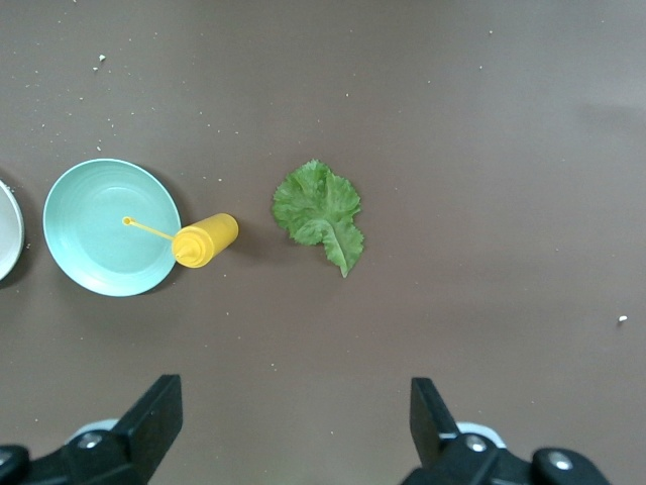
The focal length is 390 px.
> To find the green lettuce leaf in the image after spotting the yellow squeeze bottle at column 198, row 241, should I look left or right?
Right
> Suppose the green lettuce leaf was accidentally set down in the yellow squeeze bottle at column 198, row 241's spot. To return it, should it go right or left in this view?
Right
